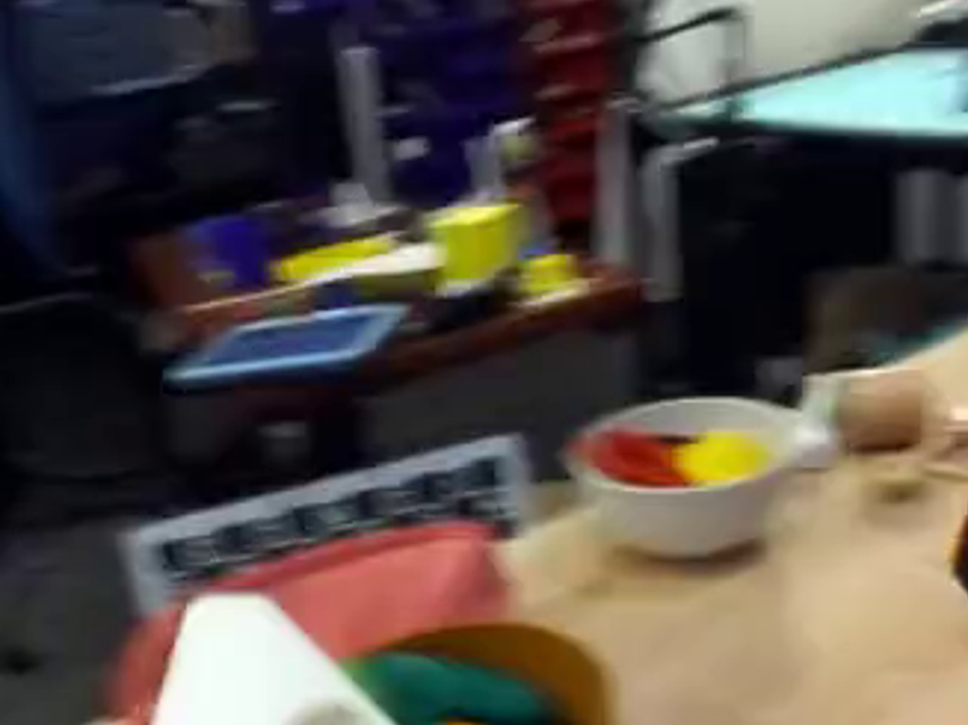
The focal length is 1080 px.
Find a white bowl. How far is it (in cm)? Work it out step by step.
Pixel: (697, 519)
Endpoints: (575, 477), (785, 477)
Apparent size = 785 - 575 = 210 px
Physical size: about 13.3 cm
Depth = focal length * physical size / apparent size = 1080 * 13.3 / 210 = 68.4 cm
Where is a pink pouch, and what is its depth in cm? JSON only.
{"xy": [395, 584], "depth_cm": 62.9}
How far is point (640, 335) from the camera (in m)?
3.164
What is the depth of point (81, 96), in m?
3.675
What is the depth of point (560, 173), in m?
3.859
